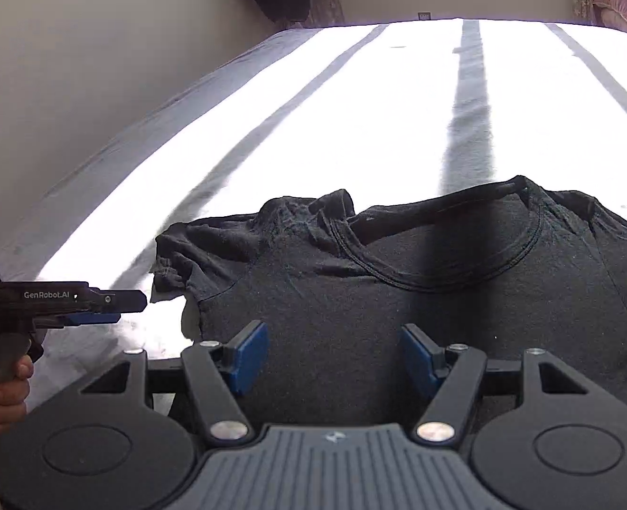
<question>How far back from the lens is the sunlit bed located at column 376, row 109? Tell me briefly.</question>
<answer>Estimated at 21.0in.</answer>
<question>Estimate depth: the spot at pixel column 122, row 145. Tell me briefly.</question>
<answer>Close to 32.8in.</answer>
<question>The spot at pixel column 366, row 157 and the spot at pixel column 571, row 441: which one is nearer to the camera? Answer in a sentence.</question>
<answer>The spot at pixel column 571, row 441 is nearer.</answer>
